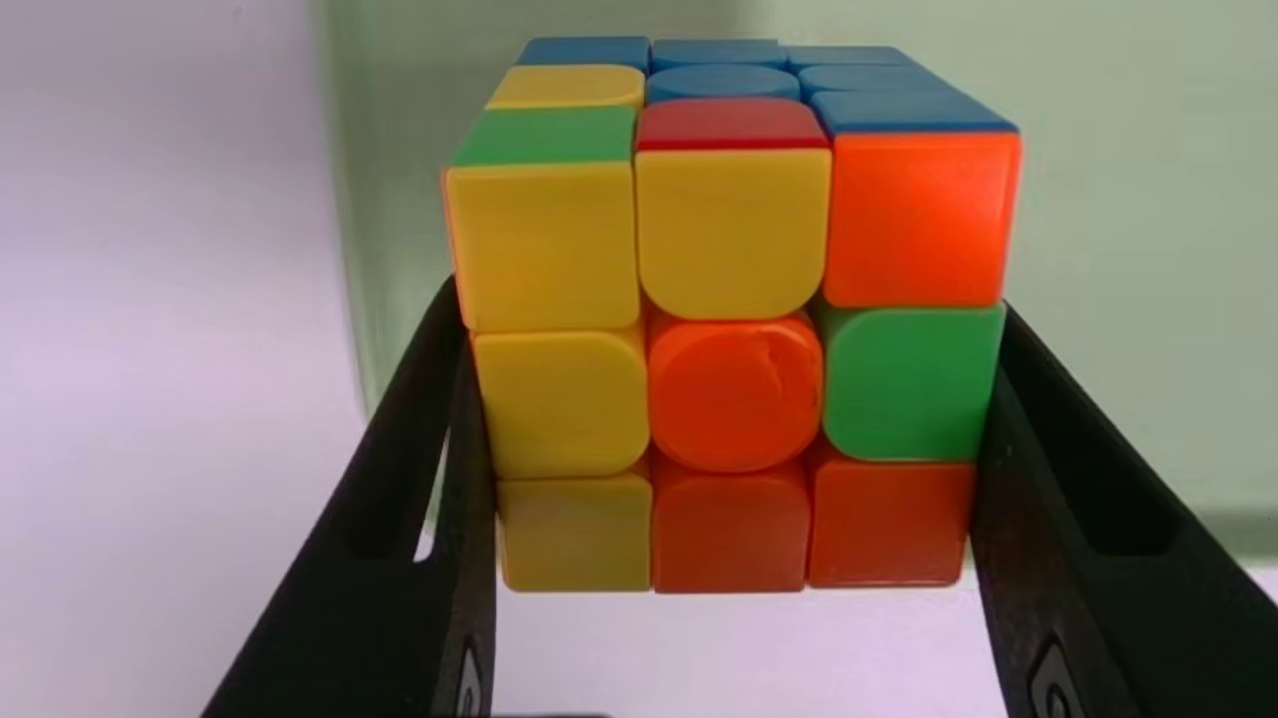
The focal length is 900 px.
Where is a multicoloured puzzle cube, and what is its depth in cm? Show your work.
Location: (733, 198)
Edge pixels: (463, 311), (1003, 320)
Apparent size = √((1003 − 463)² + (320 − 311)²) = 540 px
True size ≈ 6.3 cm
Distance = focal length × true size ÷ apparent size = 900 × 6.3 ÷ 540 = 10.5 cm
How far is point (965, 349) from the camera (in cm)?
10.6
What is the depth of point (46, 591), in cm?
22.7
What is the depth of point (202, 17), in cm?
18.1
